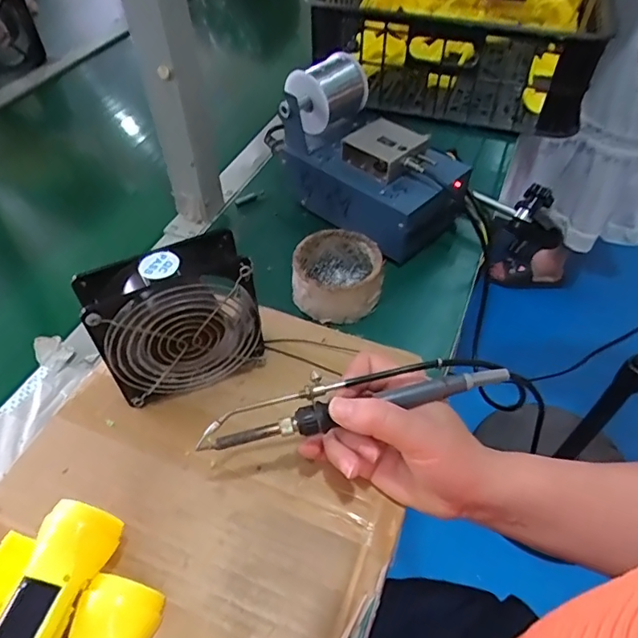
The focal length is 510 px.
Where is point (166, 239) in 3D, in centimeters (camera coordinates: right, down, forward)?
(-17.8, -9.3, 60.0)

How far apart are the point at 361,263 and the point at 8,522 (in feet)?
1.214

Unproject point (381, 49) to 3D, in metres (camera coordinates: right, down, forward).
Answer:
(0.097, -0.418, 0.797)

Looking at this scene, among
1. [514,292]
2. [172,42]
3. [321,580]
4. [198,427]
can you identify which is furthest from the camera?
[514,292]

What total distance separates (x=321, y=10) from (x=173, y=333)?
0.617 meters

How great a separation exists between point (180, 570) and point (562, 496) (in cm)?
26.1

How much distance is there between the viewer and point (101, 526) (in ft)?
1.080

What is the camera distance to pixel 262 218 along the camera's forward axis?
0.615 metres

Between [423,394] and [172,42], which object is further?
[172,42]

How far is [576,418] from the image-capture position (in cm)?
121.9

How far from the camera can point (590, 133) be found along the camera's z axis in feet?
3.763

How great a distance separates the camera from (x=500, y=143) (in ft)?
2.412

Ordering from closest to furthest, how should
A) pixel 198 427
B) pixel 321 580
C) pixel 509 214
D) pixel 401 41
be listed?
pixel 321 580 < pixel 198 427 < pixel 509 214 < pixel 401 41

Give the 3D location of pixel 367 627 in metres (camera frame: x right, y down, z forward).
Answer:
(0.031, 0.197, 0.329)

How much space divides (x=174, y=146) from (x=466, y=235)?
1.128 feet

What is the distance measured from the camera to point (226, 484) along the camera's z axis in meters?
0.378

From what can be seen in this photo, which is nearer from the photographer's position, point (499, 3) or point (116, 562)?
point (116, 562)

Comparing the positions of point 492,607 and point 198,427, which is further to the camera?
point 492,607

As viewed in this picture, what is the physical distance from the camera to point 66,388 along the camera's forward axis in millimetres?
440

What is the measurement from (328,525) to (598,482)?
0.190m

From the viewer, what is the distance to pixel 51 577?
308mm

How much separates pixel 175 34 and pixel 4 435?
1.218 feet

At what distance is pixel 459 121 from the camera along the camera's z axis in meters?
0.760
